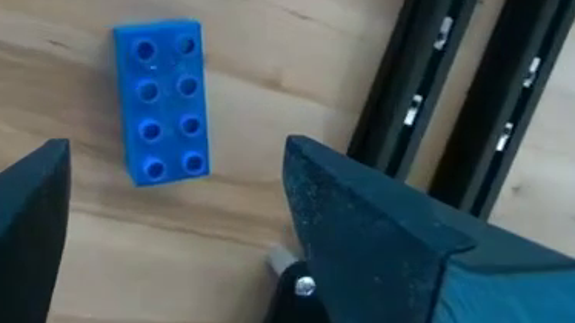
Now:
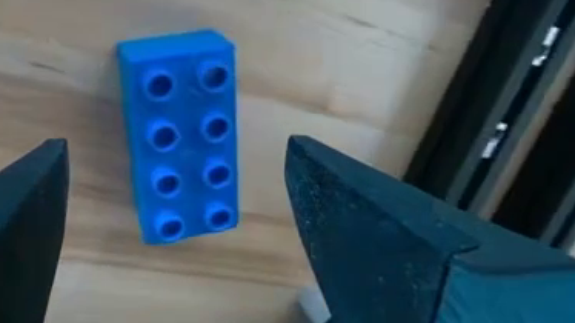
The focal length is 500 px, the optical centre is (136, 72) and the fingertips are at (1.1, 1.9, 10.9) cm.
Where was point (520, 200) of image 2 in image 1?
[445, 170]
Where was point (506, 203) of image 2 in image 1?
[438, 174]
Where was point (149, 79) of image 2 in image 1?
[137, 52]
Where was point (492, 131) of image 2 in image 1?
[410, 101]
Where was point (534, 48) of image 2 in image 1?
[433, 34]
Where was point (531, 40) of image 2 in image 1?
[431, 28]
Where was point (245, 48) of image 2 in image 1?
[211, 33]
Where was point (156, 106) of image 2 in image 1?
[142, 69]
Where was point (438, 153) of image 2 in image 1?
[371, 123]
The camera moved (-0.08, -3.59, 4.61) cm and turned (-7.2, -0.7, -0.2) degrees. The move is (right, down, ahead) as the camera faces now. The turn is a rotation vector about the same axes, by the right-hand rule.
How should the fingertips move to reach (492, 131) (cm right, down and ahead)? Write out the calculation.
Match in image 1: (410, 101)
Lens distortion: small
With the camera's turn undone = (410, 101) rotated by (7.2, 0.7, 0.2) degrees = (418, 39)
Shift in y = 39 - 131 = -92 px
Pixels from centre = 39 - 72 = -33 px
Depth = (focal length × move down - pixels from centre × move ahead) / shift = (500 × (-3.59) - (-33) × 4.61) / (-92) = (-1795 - (-152.13)) / (-92) = -1642.87 / (-92) = 17.9 cm
Right of the camera ≈ 12.9 cm
Down from the camera ≈ 2.1 cm
From the fingertips = (right, down, depth) - fingertips = (12.9, 2.1, 17.9) - (1.1, 1.9, 10.9) = (11.8, 0.2, 7.0) cm
Between the fingers? no
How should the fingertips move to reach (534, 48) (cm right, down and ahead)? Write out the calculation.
Match in image 1: (433, 34)
Lens distortion: small
With the camera's turn undone = (433, 34) rotated by (7.2, 0.7, 0.2) degrees = (447, -30)
Shift in x = 447 - 534 = -87 px
Pixels from centre = 447 - 136 = 311 px
Depth = (focal length × move right - pixels from centre × move ahead) / shift = (500 × (-0.08) - 311 × 4.61) / (-87) = (-40 - 1433.71) / (-87) = -1473.71 / (-87) = 16.9 cm
Right of the camera = (x - centre x) × depth / focal length = (534 - 136) × 16.9 / 500 = 13.5 cm
Down from the camera = (y - centre y) × depth / focal length = (48 - 72) × 16.9 / 500 = -0.8 cm
From the fingertips = (right, down, depth) - fingertips = (13.5, -0.8, 16.9) - (1.1, 1.9, 10.9) = (12.4, -2.7, 6.0) cm
Between the fingers? no
